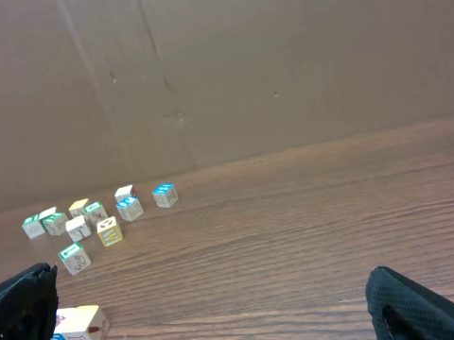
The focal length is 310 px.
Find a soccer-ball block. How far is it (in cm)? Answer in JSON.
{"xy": [73, 255], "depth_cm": 43.3}
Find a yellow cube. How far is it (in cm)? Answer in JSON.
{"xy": [108, 229], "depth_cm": 47.3}
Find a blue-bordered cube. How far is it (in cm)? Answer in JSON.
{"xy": [130, 207], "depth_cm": 52.5}
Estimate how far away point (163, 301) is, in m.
0.347
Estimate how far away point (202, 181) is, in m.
0.597
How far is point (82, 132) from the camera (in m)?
0.655
